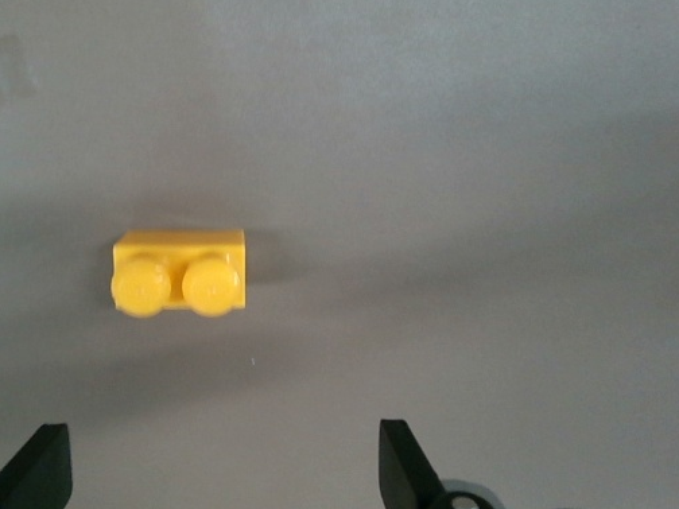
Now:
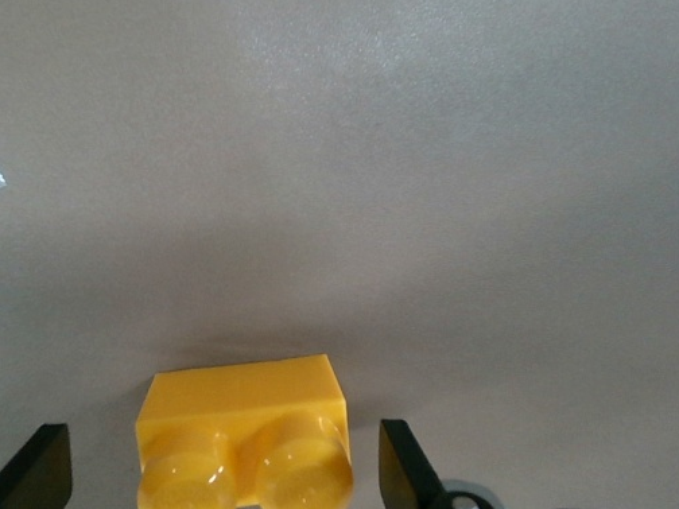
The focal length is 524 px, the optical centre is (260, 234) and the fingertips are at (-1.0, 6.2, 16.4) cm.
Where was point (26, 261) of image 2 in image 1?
[48, 144]
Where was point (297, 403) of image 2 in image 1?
[214, 245]
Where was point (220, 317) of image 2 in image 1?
[175, 195]
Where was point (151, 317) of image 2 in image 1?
[129, 190]
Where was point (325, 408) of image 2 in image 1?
[232, 250]
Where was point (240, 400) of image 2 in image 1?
[180, 243]
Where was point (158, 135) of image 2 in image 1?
[145, 69]
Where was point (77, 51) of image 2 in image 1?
[96, 7]
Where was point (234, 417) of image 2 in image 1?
[174, 251]
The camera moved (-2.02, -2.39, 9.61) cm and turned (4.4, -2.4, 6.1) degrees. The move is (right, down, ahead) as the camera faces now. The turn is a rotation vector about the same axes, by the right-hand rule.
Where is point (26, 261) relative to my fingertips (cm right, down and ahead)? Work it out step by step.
In image 1: (48, 144)
Lens distortion: small
Without the rotation = (48, 144) rotated by (-4.4, 2.4, -6.1) degrees = (69, 207)
Disparity in y = 207 - 261 = -54 px
Pixels from centre = 207 - 234 = -27 px
Depth = (focal length * move down - pixels from centre * move ahead) / disparity = (524 * (-2.39) - (-27) * 9.61) / (-54) = (-1252.36 - (-259.47)) / (-54) = -992.89 / (-54) = 18.4 cm
Right of the camera = (x - centre x) * depth / focal length = (26 - 260) * 18.4 / 524 = -8.2 cm
Down from the camera = (y - centre y) * depth / focal length = (261 - 234) * 18.4 / 524 = 0.9 cm
From the fingertips = (right, down, depth) - fingertips = (-8.2, 0.9, 18.4) - (-1.0, 6.2, 16.4) = (-7.2, -5.3, 2.0) cm
Is that point where the fingertips would close? no
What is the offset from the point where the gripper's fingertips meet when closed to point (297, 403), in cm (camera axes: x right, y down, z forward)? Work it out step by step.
In image 1: (214, 245)
Lens distortion: small
Without the rotation = (214, 245) rotated by (-4.4, 2.4, -6.1) degrees = (239, 289)
Disparity in y = 289 - 403 = -114 px
Pixels from centre = 289 - 234 = 55 px
Depth = (focal length * move down - pixels from centre * move ahead) / disparity = (524 * (-2.39) - 55 * 9.61) / (-114) = (-1252.36 - 528.55) / (-114) = -1780.91 / (-114) = 15.6 cm
Right of the camera = (x - centre x) * depth / focal length = (297 - 260) * 15.6 / 524 = 1.1 cm
Down from the camera = (y - centre y) * depth / focal length = (403 - 234) * 15.6 / 524 = 5.0 cm
From the fingertips = (right, down, depth) - fingertips = (1.1, 5.0, 15.6) - (-1.0, 6.2, 16.4) = (2.1, -1.2, -0.8) cm
Is that point where the fingertips would close? maybe
